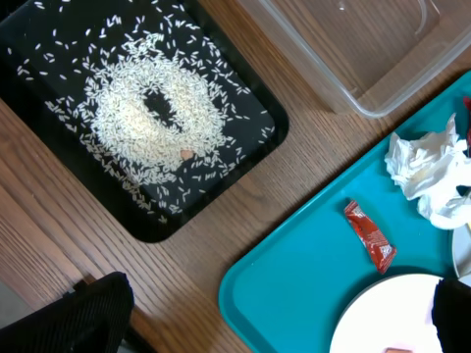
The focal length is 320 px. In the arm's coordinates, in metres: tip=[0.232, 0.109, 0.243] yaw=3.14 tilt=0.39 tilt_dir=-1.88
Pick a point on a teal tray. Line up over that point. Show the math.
Teal tray: at (292, 284)
Where the gripper would land: (253, 188)
Offset right in the image ≈ 0.043 m
Offset up in the image ≈ -0.109 m
Image right, in the arm's axes = (cos(yaw), sin(yaw)) = (cos(3.14), sin(3.14)) = (-1.000, 0.002)
Image up, in the arm's axes = (-sin(yaw), cos(yaw)) = (-0.002, -1.000)
Move = offset right × image right + offset up × image up = 0.043 × (-1.000, 0.002) + (-0.109) × (-0.002, -1.000) = (-0.043, 0.109) m
New position = tip + move = (0.232, 0.109) + (-0.043, 0.109) = (0.189, 0.218) m
Distance to move = √((-0.043)² + 0.109²) = 0.117 m
Lined up to begin with (within 0.02 m)? 0.117 ≥ 0.02, so no
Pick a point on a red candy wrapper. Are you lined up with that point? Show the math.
Red candy wrapper: at (382, 251)
Where the gripper would land: (253, 188)
Offset right in the image ≈ 0.139 m
Offset up in the image ≈ -0.068 m
Image right, in the arm's axes = (cos(yaw), sin(yaw)) = (cos(3.14), sin(3.14)) = (-1.000, 0.002)
Image up, in the arm's axes = (-sin(yaw), cos(yaw)) = (-0.002, -1.000)
Move = offset right × image right + offset up × image up = 0.139 × (-1.000, 0.002) + (-0.068) × (-0.002, -1.000) = (-0.139, 0.068) m
New position = tip + move = (0.232, 0.109) + (-0.139, 0.068) = (0.093, 0.177) m
Distance to move = √((-0.139)² + 0.068²) = 0.155 m
Lined up (within 0.02 m)? 0.155 ≥ 0.02, so no
